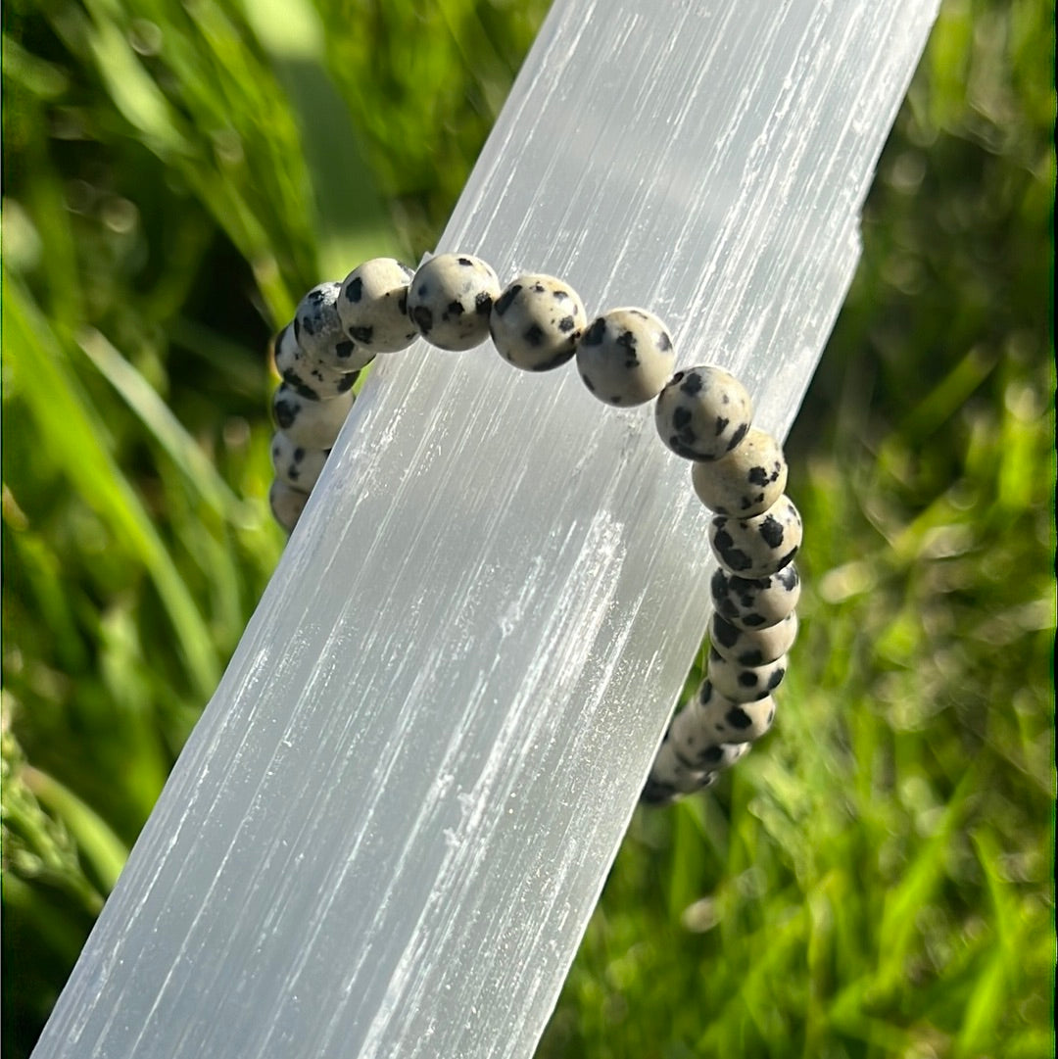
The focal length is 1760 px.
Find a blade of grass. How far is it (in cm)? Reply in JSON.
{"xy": [160, 421], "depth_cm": 22.9}
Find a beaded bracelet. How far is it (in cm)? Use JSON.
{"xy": [616, 381], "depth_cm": 14.6}
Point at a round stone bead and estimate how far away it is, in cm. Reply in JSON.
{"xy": [703, 413], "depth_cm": 14.7}
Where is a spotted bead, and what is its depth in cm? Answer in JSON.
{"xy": [743, 478], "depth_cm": 15.1}
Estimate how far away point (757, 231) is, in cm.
15.9
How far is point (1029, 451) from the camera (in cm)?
28.2
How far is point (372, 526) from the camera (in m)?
0.15
